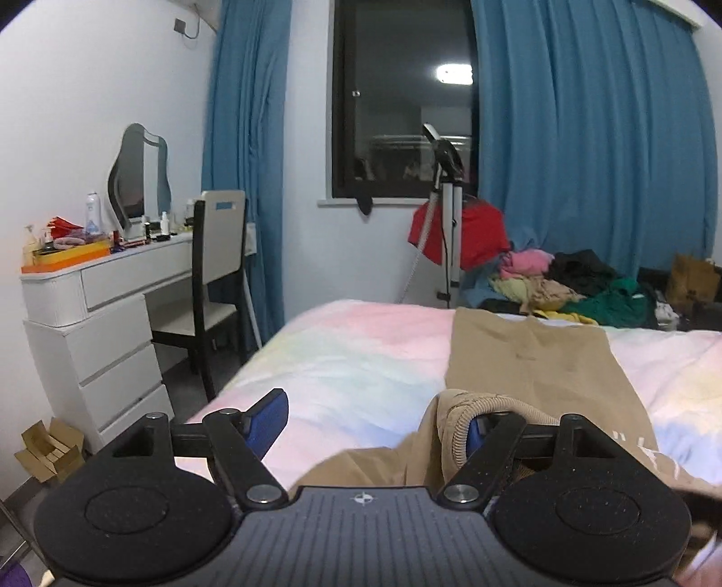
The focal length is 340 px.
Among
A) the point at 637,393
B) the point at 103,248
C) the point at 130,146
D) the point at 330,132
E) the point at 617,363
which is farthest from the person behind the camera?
the point at 330,132

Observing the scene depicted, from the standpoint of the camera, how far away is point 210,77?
1.451 m

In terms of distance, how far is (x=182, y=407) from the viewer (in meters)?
1.309

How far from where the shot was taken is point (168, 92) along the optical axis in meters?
1.189

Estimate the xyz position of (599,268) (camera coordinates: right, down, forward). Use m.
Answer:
(0.999, -0.193, 1.172)

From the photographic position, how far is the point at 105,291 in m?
0.740

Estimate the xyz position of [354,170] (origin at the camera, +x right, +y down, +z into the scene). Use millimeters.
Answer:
(-63, -779, 1704)

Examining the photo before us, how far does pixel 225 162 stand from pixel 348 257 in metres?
0.872

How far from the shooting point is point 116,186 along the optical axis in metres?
1.012

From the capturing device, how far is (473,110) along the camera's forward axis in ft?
4.765

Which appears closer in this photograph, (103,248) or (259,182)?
(103,248)

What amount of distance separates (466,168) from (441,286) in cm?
79.1

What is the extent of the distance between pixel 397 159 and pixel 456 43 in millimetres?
795

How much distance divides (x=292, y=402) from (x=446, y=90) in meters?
1.758

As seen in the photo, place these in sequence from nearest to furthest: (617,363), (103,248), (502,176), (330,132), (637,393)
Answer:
1. (637,393)
2. (617,363)
3. (103,248)
4. (502,176)
5. (330,132)

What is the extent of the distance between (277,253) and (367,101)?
0.987 meters

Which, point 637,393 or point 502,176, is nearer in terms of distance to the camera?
point 637,393

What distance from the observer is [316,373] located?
0.423 m

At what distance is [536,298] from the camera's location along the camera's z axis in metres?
1.125

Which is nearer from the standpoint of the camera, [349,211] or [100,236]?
[100,236]

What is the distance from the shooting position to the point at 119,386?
799mm

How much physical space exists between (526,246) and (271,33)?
1.758 m

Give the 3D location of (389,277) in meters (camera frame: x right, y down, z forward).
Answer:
(0.121, -0.187, 1.708)
